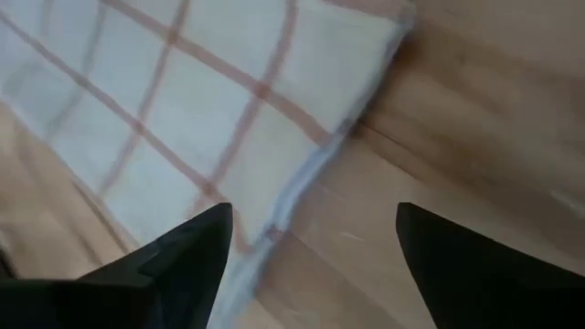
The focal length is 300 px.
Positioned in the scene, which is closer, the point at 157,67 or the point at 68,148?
the point at 157,67

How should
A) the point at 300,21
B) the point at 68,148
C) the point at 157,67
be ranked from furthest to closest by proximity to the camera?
the point at 68,148
the point at 157,67
the point at 300,21

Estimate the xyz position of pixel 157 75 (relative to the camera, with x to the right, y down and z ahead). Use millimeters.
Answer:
(-85, -57, 186)

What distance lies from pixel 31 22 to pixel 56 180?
142 mm

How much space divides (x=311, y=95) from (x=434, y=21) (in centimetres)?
5.7

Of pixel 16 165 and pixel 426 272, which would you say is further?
pixel 16 165

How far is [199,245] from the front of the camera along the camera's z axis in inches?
2.66

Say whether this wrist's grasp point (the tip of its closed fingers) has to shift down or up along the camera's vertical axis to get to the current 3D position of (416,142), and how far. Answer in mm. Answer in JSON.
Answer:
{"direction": "up", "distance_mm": 28}

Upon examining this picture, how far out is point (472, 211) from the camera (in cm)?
10.9

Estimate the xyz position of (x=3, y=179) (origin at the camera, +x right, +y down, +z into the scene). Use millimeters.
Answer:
(-313, 16, 317)

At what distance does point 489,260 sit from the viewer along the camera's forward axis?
6.3cm

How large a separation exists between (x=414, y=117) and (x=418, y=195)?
3.1 centimetres

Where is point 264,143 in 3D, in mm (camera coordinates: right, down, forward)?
(-14, -11, 151)

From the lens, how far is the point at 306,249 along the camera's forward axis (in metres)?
0.144

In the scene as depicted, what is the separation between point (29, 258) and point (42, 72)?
18.5cm

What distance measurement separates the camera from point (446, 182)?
11.3 cm

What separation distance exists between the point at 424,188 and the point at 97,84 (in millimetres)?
233

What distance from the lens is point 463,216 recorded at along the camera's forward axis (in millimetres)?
111

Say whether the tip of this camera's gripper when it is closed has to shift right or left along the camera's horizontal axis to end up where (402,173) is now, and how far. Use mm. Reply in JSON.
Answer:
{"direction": "right", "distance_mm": 34}

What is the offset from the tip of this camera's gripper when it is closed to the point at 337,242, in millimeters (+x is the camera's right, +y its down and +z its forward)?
(10, 17, 27)

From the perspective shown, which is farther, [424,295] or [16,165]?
[16,165]

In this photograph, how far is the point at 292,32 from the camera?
0.140 metres

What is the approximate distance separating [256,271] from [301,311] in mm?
31

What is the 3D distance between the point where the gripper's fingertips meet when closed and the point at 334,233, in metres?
0.032

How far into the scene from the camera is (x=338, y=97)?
131 mm

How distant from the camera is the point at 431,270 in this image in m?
0.083

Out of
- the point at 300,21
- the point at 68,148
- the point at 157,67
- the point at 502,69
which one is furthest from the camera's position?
the point at 68,148
